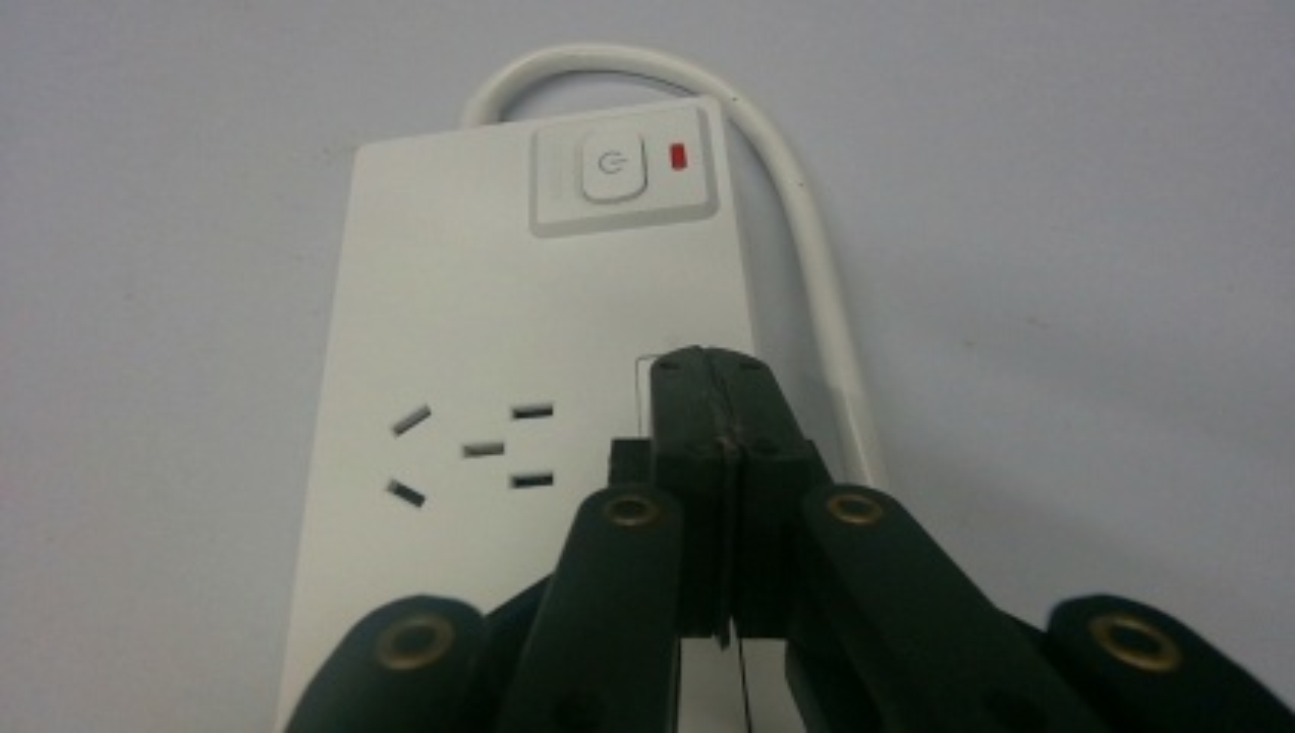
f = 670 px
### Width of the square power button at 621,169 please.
Roughly 3.7 centimetres

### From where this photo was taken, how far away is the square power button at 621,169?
Roughly 13.6 centimetres

